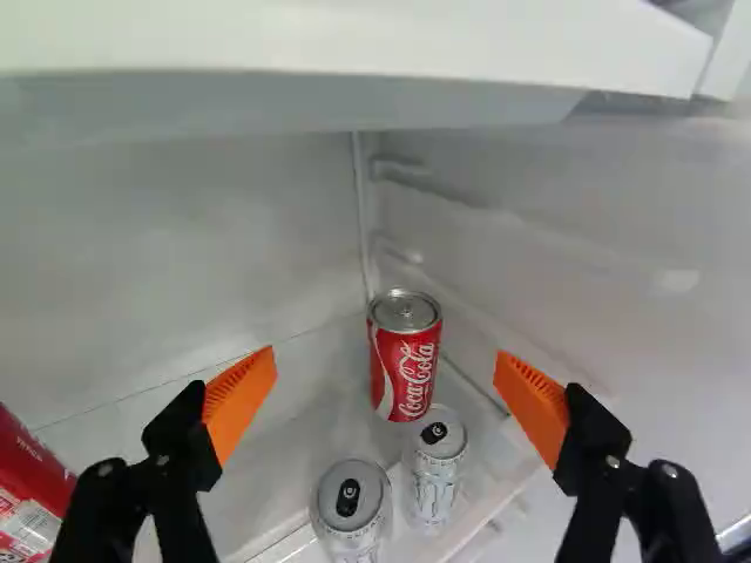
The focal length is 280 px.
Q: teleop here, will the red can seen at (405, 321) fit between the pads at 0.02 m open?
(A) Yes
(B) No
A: B
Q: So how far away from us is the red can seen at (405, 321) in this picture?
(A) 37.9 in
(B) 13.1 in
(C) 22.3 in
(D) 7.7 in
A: D
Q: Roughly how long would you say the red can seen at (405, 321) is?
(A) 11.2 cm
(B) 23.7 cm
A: A
